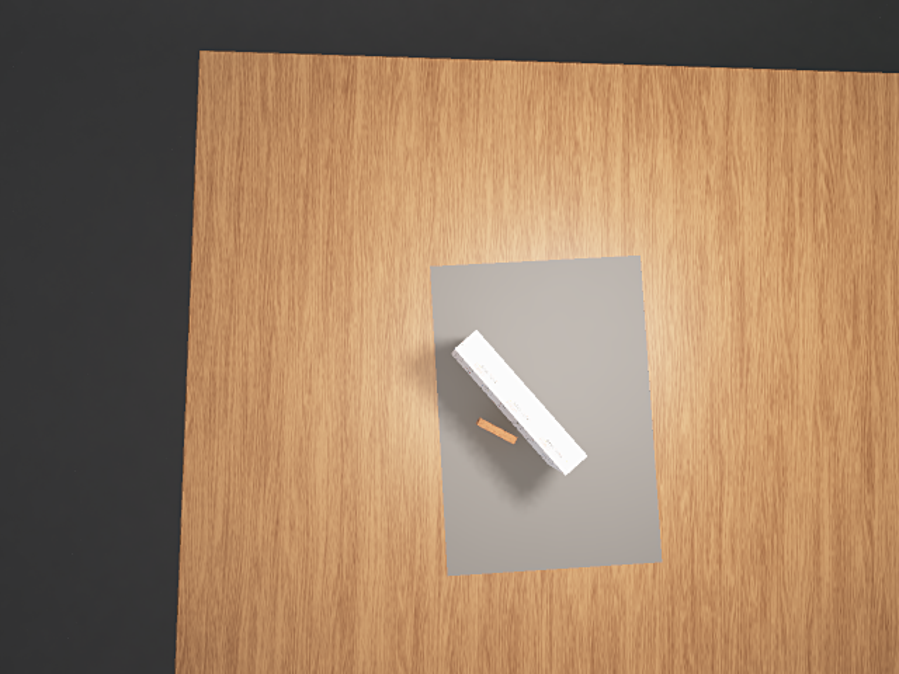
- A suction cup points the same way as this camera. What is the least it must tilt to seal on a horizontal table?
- 4 degrees
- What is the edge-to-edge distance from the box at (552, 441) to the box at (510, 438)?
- 0.8 centimeters
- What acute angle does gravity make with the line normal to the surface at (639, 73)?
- 1 degree
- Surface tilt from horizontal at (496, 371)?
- 0 degrees
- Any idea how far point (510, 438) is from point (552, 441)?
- 12.1 centimeters
